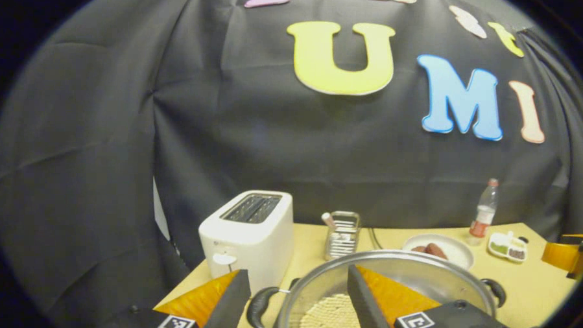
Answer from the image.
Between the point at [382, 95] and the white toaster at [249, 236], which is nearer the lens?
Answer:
The white toaster at [249, 236]
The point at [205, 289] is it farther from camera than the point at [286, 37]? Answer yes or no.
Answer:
No
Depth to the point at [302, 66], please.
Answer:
58.0 cm
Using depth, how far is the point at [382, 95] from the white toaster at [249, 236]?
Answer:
56.7 cm
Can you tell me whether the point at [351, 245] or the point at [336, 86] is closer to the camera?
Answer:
The point at [351, 245]
